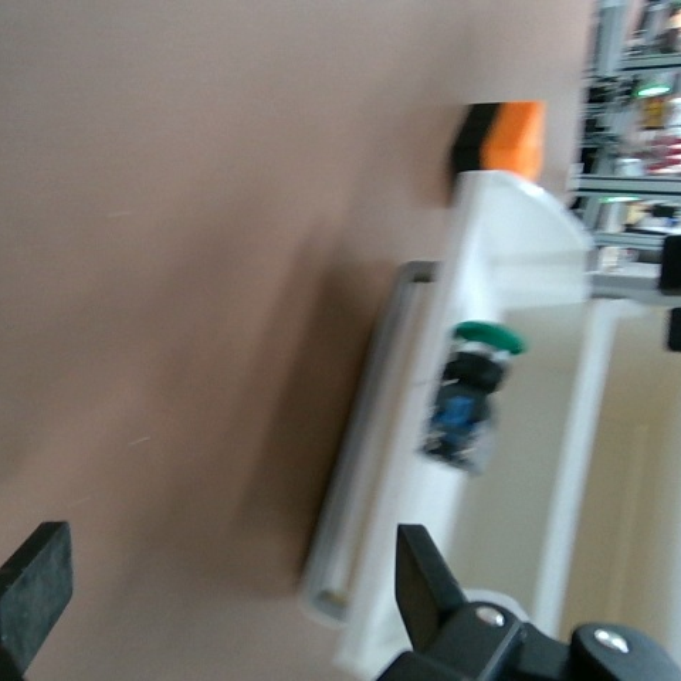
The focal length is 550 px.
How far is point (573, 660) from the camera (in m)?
0.097
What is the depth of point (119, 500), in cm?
23.4
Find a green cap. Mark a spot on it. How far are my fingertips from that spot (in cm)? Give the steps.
Where the fingertips would meet: at (233, 554), depth ~ 16.4 cm
Green cap: at (498, 336), depth ~ 29.3 cm
Forward = object depth - fingertip depth = 29.3 - 16.4 = 12.9 cm
Right of the fingertips ~ 13.3 cm
Down from the fingertips ~ -6.7 cm
Total distance = sqrt(forward**2 + right**2 + down**2) = sqrt(12.9**2 + 13.3**2 + (-6.7)**2) = 19.7 cm
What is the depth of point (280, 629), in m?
0.398
